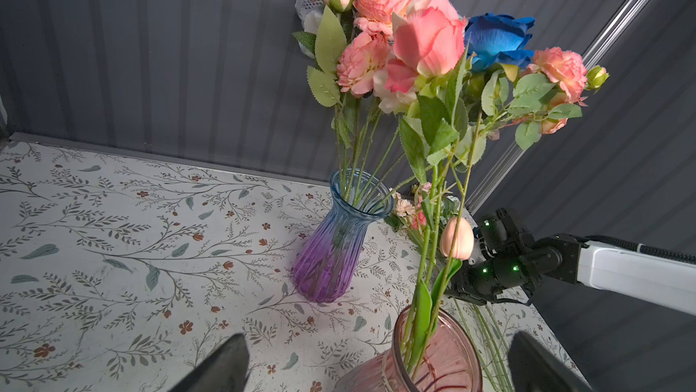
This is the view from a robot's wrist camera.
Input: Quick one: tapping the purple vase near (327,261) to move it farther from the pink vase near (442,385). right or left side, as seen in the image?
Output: right
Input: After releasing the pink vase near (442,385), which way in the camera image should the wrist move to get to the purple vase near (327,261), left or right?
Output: left
